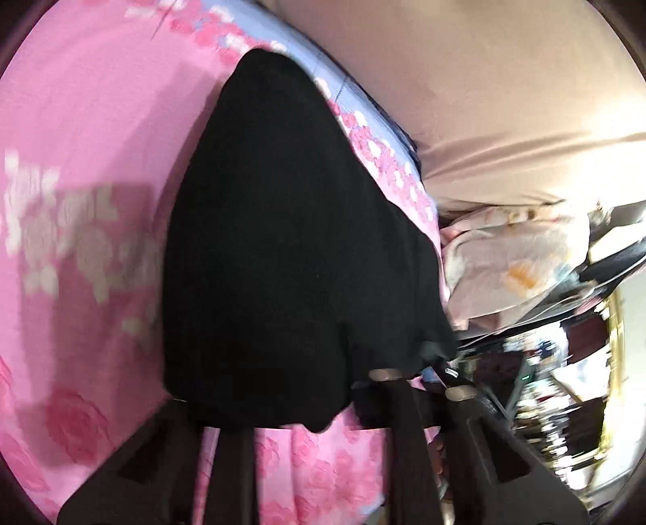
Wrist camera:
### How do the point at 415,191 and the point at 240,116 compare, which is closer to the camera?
Pretty sure it's the point at 240,116.

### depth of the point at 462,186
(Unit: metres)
It's roughly 0.570 m from the lens.

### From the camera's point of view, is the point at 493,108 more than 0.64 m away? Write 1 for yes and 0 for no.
0

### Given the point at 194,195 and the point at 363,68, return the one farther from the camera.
Probably the point at 363,68.

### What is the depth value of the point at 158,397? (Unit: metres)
Around 0.083 m.

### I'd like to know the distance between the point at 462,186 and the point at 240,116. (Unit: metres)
Looks like 0.630 m.

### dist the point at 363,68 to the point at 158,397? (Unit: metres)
About 0.481 m.

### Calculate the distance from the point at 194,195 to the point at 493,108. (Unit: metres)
Just about 0.501 m.

